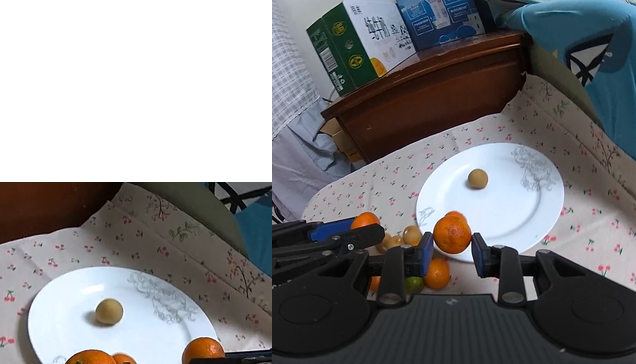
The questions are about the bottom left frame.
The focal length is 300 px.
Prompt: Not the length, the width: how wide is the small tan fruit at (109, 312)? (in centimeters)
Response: 3.0

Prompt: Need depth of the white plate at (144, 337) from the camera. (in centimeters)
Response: 32.3

